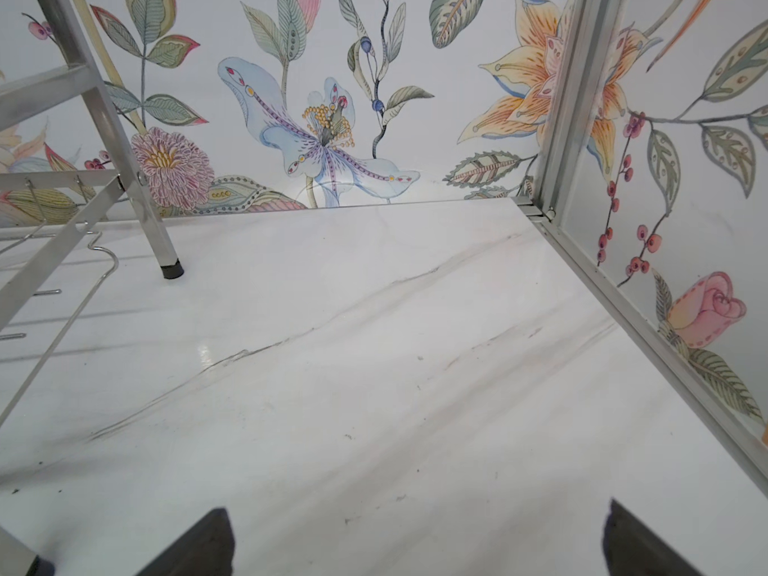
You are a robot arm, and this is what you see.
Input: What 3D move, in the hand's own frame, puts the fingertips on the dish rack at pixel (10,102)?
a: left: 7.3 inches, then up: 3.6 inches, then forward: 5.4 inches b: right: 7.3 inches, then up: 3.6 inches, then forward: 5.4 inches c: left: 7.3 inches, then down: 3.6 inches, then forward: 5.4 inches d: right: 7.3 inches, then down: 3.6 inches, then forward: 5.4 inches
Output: a
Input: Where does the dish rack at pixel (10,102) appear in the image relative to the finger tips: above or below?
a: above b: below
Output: a
